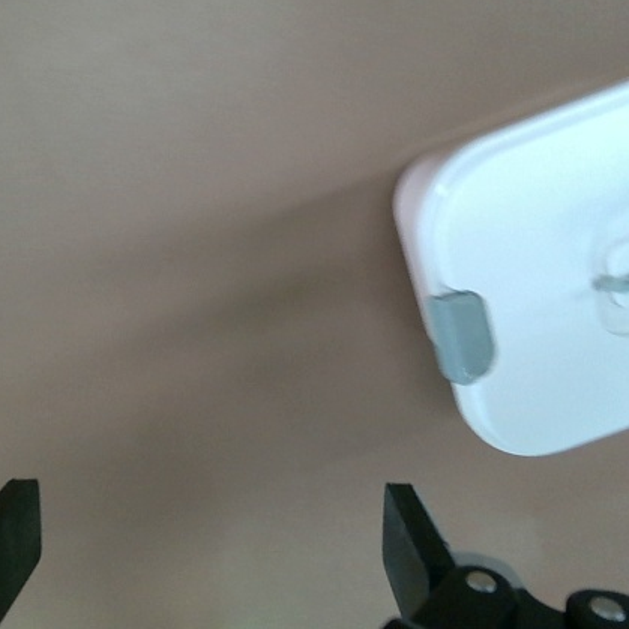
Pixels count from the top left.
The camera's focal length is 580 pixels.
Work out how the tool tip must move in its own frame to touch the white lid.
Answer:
Right 8.5 in, then up 2.7 in, then forward 8.7 in.
